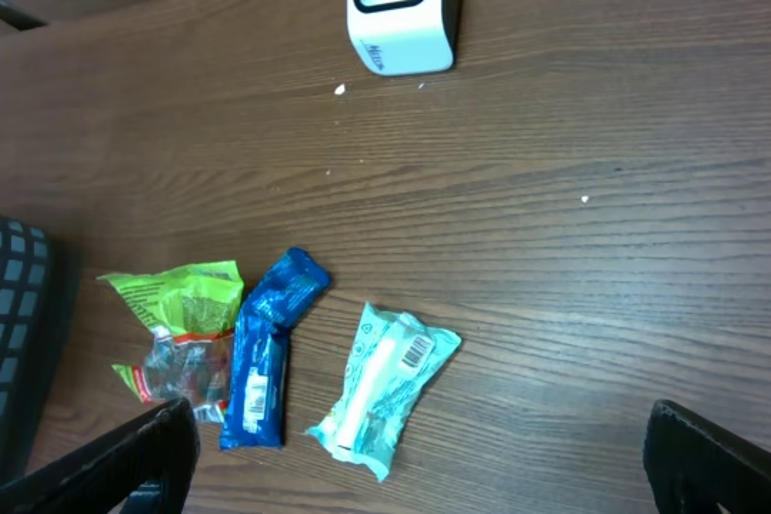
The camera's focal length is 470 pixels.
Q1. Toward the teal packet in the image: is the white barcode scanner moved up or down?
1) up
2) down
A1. 2

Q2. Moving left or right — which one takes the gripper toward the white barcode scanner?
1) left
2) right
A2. 1

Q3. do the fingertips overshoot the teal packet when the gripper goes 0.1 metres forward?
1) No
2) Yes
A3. 1

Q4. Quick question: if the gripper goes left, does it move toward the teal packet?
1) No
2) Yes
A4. 2

